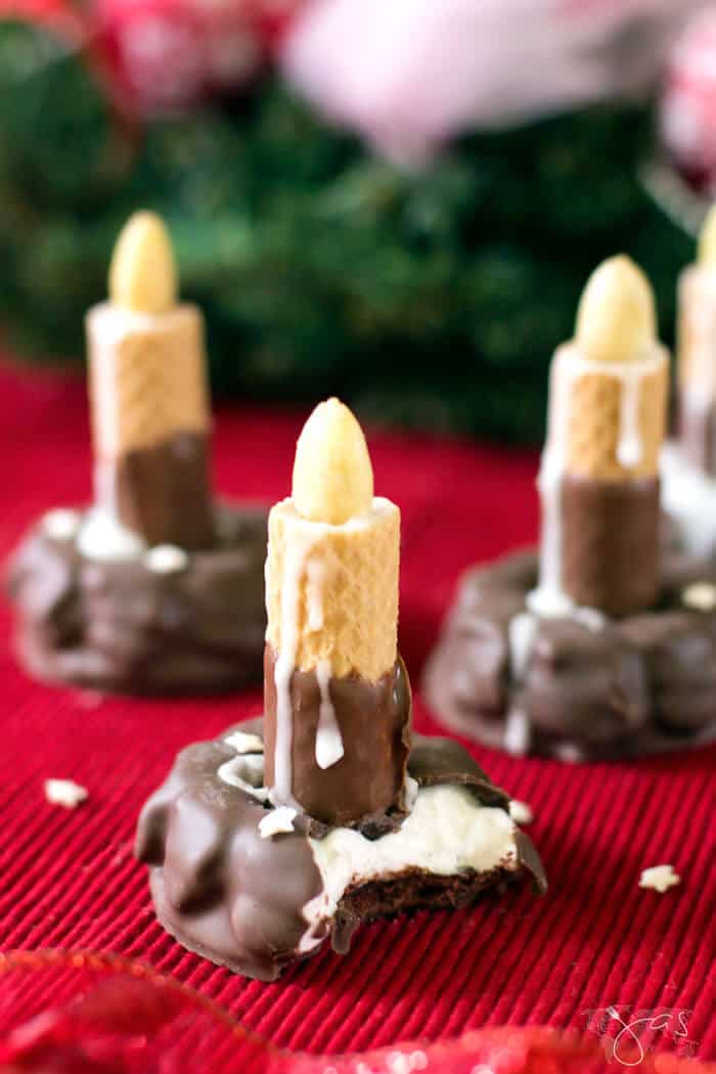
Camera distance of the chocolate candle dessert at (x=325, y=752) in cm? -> About 37.9 cm from the camera.
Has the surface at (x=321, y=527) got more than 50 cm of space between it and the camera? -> No
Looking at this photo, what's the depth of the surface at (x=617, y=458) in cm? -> The depth is 43.5 cm.
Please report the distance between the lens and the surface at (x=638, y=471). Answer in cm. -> Depth: 43.6 cm.
